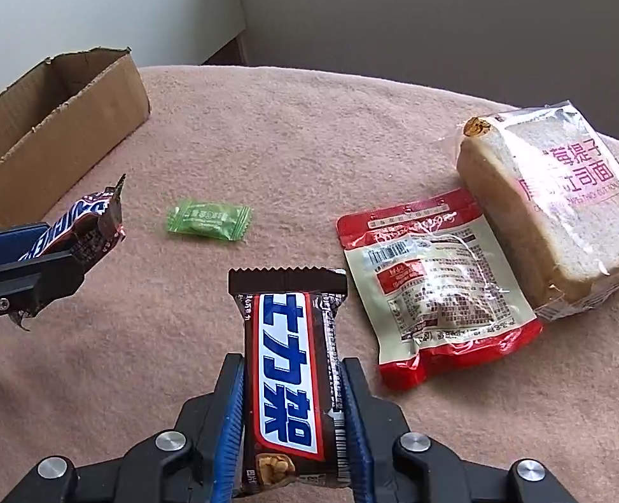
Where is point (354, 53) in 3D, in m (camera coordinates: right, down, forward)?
(0.095, -0.400, 0.716)

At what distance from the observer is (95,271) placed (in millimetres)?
208

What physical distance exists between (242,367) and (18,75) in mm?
474

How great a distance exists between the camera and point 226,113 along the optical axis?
0.950 ft

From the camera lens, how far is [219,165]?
25.4 cm

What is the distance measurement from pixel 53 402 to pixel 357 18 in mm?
756

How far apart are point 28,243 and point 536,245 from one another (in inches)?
9.15

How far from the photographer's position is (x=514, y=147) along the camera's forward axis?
182mm

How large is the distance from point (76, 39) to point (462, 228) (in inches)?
20.49

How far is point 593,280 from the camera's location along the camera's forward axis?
5.60 inches

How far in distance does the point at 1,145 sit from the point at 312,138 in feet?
1.092

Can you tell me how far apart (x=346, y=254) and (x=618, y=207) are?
147 mm

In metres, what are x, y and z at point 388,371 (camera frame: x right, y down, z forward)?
(0.032, 0.048, 0.151)

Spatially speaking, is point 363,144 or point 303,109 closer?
point 363,144

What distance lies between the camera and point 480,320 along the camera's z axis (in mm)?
160

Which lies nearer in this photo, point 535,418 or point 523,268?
point 535,418

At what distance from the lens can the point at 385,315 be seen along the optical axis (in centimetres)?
17.0

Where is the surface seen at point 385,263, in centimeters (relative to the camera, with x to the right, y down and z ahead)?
(3.6, 0.6, 18.4)

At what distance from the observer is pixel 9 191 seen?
0.688 feet

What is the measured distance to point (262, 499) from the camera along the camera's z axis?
12.9 centimetres

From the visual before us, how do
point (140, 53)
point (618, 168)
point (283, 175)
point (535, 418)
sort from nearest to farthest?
point (535, 418) < point (618, 168) < point (283, 175) < point (140, 53)

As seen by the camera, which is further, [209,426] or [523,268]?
[523,268]

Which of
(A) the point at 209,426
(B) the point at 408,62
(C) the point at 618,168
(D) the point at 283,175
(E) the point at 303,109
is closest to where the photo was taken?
(A) the point at 209,426
